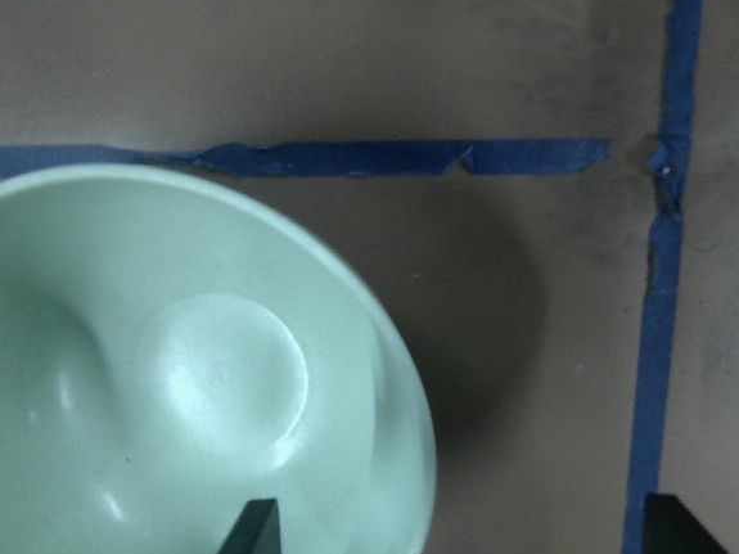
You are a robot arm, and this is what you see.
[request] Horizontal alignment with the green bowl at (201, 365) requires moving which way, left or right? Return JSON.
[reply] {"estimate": "left"}
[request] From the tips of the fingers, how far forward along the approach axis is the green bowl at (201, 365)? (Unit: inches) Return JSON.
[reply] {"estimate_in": 1.0}
